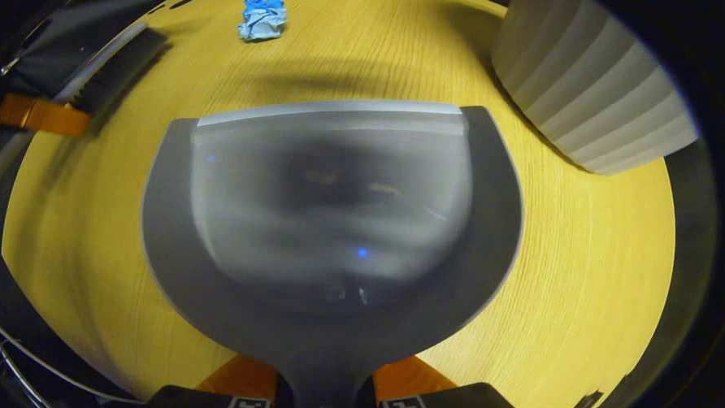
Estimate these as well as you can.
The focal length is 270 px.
**Question:** Not the pixel distance, the real one: how far is the point at 302,305 from the point at 118,235? (Unit: mm) A rough figure will do.
**Answer:** 156 mm.

**Question:** Need depth of the dustpan seen at 332,223 from the camera. (Unit: mm) A rough figure will do.
**Answer:** 141 mm.

**Question:** checking depth order, the point at 284,407 or the point at 414,188 nearer the camera?
**Answer:** The point at 284,407.

**Question:** I'd like the distance from the camera to the point at 302,305. (Unit: mm) A rough figure will do.
**Answer:** 129 mm.

**Question:** Quick one: depth of the point at 118,235? (Unit: mm) A rough figure will do.
**Answer:** 130 mm.

